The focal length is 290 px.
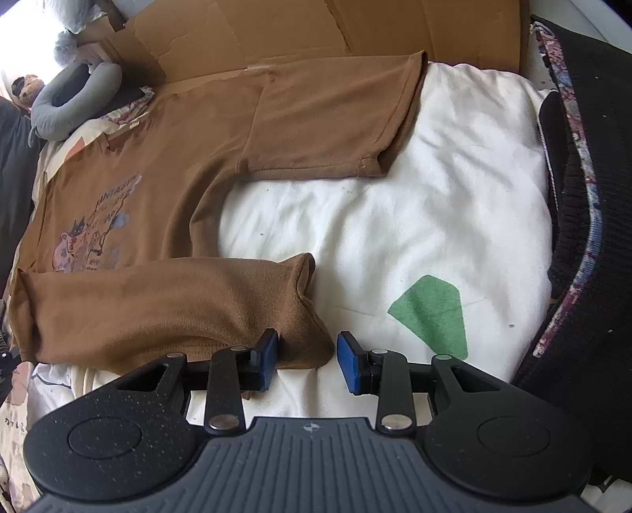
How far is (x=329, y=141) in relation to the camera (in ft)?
0.74

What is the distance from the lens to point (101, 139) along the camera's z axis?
1.390ft

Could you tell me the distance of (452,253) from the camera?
15.9 centimetres

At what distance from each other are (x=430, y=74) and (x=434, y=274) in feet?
0.66

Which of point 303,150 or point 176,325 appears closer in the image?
point 176,325

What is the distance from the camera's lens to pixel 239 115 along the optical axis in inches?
11.34

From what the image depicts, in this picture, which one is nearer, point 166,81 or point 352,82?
point 352,82

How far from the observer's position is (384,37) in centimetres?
25.8

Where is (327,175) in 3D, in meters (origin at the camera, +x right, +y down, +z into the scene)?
(0.008, -0.067, 0.208)

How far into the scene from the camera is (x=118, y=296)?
212 millimetres

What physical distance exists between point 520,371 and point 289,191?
192 millimetres

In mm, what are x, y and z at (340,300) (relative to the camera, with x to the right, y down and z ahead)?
(14, 19, 171)

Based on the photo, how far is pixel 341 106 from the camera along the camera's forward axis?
244mm

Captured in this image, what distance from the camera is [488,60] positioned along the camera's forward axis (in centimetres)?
21.5

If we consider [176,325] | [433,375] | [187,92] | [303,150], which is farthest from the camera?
[187,92]

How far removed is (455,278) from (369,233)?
0.06 m

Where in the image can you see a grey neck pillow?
(75,98)

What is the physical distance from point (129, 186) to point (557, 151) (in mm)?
431

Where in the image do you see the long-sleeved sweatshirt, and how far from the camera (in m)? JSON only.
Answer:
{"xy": [130, 185], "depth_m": 0.309}
